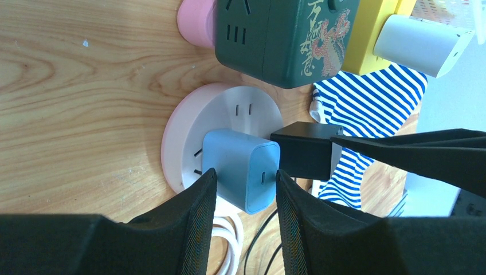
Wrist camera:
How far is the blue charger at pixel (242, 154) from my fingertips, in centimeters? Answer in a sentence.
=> The blue charger at pixel (242, 154) sits 1.8 cm from the gripper's fingertips.
